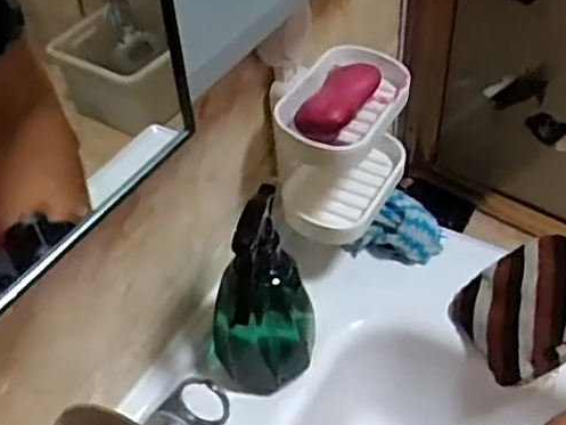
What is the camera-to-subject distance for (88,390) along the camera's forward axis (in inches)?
20.45

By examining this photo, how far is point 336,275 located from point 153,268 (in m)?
0.195

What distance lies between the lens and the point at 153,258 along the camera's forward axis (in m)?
0.545

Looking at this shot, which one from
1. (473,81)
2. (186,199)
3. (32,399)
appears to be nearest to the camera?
(32,399)

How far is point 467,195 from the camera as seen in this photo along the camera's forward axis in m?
1.512

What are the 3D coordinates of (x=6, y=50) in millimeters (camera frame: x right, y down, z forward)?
(-210, -123, 540)

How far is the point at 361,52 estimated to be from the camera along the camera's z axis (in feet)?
1.984

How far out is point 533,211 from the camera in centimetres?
145.8

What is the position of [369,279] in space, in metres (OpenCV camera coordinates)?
(0.082, 0.063, 0.669)

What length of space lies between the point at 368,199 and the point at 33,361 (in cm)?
31.6

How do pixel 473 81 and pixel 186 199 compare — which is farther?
pixel 473 81

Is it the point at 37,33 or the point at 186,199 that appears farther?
the point at 37,33

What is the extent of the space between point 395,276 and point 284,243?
11.1 cm

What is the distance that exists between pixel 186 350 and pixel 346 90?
256 mm

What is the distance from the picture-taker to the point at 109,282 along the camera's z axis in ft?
1.650

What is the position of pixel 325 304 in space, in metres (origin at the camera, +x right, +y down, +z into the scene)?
(0.039, 0.084, 0.650)

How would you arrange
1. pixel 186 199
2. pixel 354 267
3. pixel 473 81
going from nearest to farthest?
pixel 186 199 < pixel 354 267 < pixel 473 81

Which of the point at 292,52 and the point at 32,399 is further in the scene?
the point at 292,52

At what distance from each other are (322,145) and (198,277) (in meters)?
0.168

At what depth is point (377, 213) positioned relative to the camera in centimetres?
66.2

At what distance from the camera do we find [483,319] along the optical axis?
1.967ft

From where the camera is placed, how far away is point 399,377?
0.638 meters

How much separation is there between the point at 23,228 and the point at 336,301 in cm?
28.1
